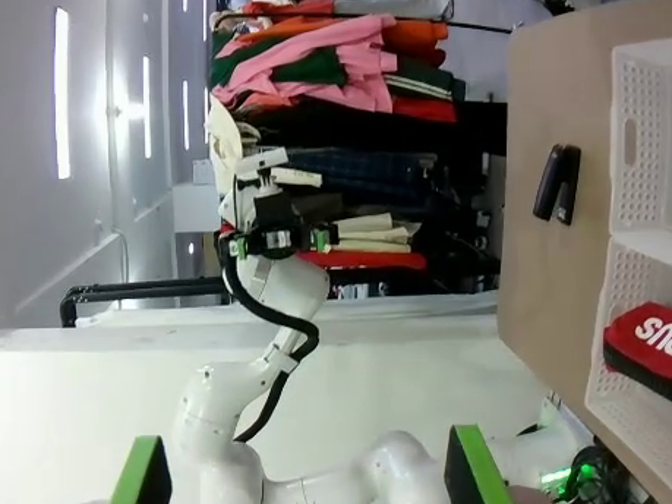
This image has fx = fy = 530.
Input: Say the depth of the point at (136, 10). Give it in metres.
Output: 4.20 m.
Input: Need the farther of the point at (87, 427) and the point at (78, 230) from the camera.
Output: The point at (78, 230).
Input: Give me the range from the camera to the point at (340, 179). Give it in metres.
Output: 1.81 m.
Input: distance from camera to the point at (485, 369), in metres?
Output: 2.07 m.
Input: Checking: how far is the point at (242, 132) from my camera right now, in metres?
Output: 1.80 m.
